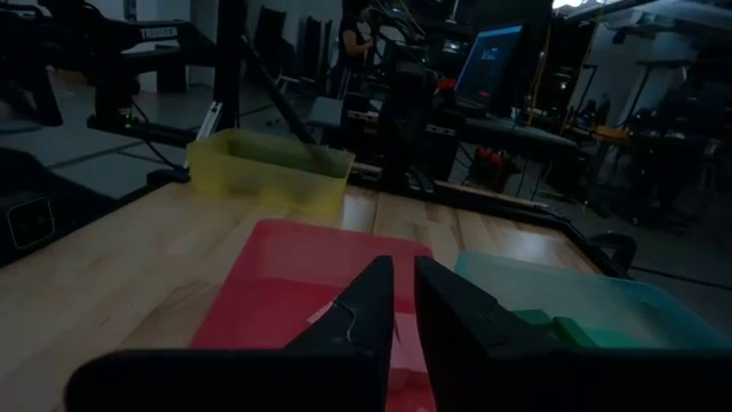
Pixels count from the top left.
Distance of point (534, 159) from the lens (millimeters)? Leave out the unit.
=> 1072
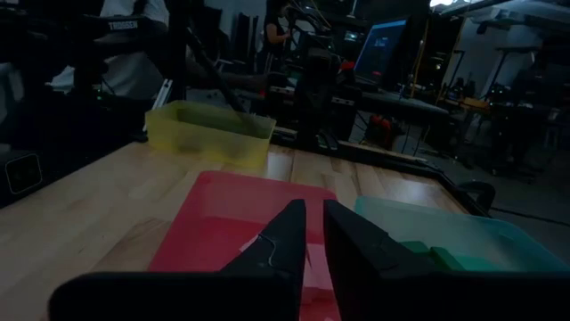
Distance of point (498, 176) from the lens (millimeters)? Leave out the unit.
=> 3926
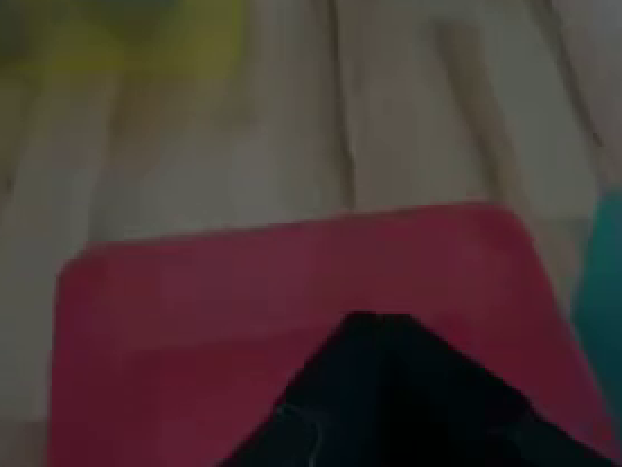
Distance of point (39, 93) from the lens (millimeters)? Leave out the unit.
=> 439
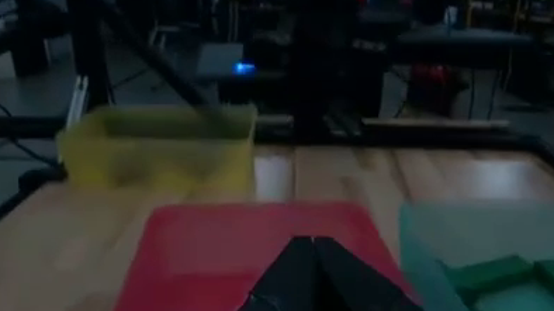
Distance of point (166, 276) from the lens (millimeters)? Leave out the unit.
=> 405
